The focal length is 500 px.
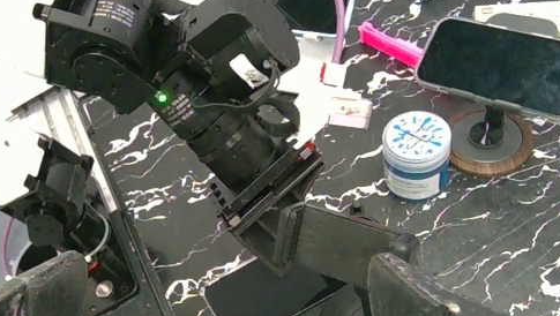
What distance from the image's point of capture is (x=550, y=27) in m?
0.490

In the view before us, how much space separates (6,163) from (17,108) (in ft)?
1.267

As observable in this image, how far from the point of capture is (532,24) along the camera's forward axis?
498 mm

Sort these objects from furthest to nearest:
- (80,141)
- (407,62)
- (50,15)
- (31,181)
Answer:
(80,141) > (407,62) > (31,181) > (50,15)

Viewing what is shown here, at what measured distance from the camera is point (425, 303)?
10.2 centimetres

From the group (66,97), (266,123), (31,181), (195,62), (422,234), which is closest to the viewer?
(195,62)

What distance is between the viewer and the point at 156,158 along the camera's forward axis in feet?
2.135

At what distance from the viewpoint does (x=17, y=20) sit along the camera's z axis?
30.9 cm

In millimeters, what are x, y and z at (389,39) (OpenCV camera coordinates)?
(138, -148, 658)

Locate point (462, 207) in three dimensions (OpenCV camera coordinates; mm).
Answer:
(185, 51, 517)

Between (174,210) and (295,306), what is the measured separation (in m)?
0.197

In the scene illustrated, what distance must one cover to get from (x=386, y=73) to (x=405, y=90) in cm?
3.9

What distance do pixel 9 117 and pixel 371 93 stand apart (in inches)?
22.02

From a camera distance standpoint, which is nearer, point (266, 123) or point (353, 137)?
point (266, 123)

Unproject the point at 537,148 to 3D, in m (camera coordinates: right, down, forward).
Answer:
(0.269, -0.009, 0.542)

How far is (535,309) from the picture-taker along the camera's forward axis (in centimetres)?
43.9

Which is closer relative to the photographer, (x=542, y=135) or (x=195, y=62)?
(x=195, y=62)

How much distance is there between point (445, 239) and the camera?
49.8 cm

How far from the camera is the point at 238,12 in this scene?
1.061 ft

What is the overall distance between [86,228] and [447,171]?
0.387m

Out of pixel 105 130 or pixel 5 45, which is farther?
pixel 105 130

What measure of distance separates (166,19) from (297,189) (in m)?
0.167

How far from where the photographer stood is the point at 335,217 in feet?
0.897
